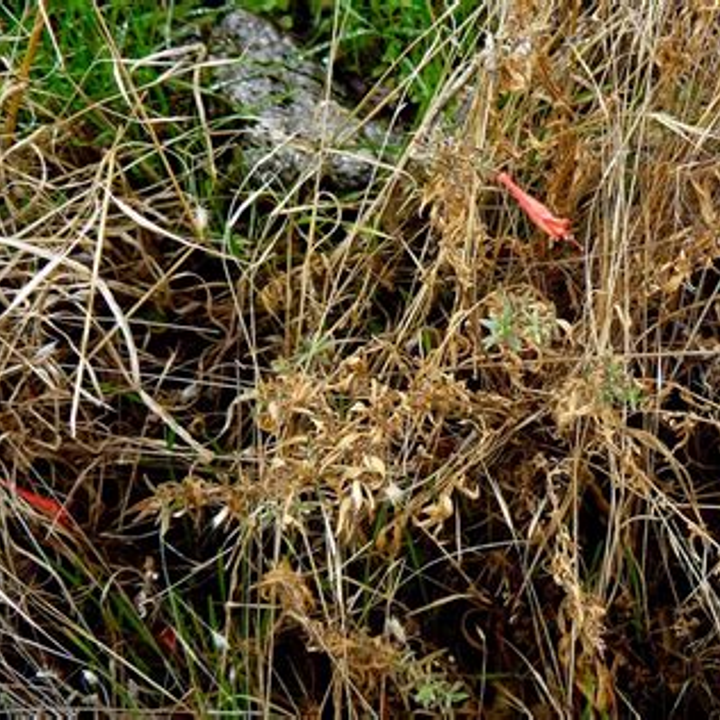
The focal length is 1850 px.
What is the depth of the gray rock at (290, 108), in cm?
249.2
